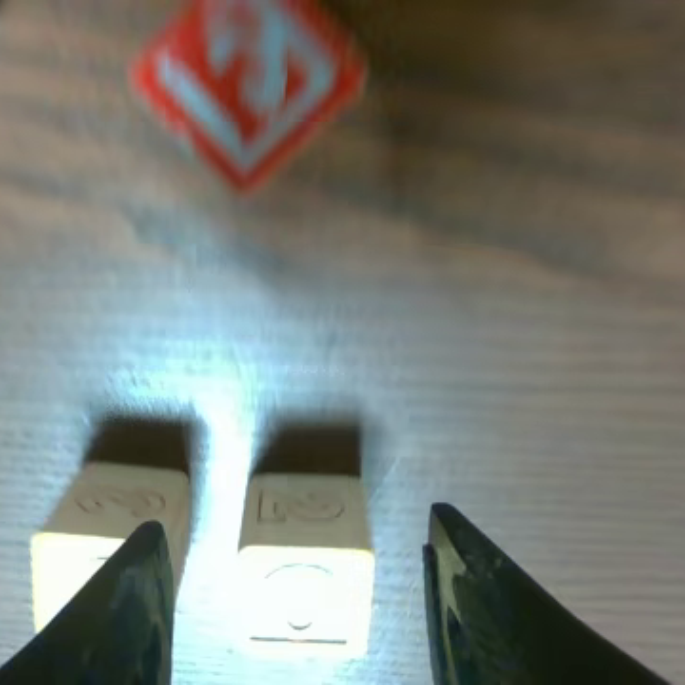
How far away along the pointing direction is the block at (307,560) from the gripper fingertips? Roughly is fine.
Close to 3 cm.
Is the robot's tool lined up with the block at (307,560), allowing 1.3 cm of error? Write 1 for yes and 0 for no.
0
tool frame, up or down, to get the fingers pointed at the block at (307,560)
It's down in the gripper's frame.
